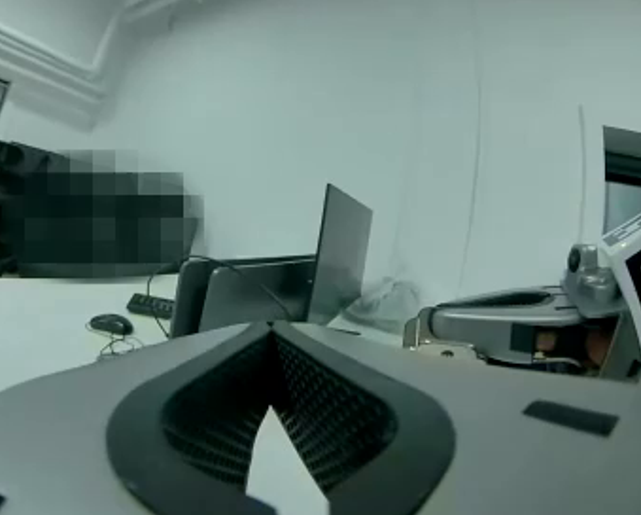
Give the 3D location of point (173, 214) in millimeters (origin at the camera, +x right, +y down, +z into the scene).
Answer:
(-865, -224, 1531)

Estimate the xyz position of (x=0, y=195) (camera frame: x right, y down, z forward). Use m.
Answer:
(-1.845, -0.231, 1.024)

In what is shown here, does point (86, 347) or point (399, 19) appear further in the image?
point (399, 19)

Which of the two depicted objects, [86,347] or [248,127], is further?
[248,127]

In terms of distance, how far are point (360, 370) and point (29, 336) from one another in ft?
2.382

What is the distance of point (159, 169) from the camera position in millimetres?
1961

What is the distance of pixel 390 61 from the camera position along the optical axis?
1.347m

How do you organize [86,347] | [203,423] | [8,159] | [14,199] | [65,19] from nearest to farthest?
[203,423] < [86,347] < [8,159] < [14,199] < [65,19]

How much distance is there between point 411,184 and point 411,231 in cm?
22.7

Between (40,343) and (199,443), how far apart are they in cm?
65.9

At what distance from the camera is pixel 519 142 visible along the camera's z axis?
117.1 centimetres

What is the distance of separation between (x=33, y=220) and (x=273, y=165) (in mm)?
1264

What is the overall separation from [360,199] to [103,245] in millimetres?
1192

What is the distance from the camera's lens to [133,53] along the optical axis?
2.173 metres

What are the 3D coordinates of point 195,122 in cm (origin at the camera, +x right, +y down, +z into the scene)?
(-92.7, -99.5, 182.9)

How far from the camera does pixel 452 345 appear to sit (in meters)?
0.204

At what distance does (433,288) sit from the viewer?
1340 mm

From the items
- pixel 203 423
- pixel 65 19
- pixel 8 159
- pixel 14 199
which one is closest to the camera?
pixel 203 423

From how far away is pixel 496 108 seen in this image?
3.912 feet

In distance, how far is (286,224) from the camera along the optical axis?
1.605 meters

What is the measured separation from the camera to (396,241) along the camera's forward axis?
1397mm

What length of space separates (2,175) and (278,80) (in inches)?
72.96

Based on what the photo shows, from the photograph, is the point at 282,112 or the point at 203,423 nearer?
the point at 203,423
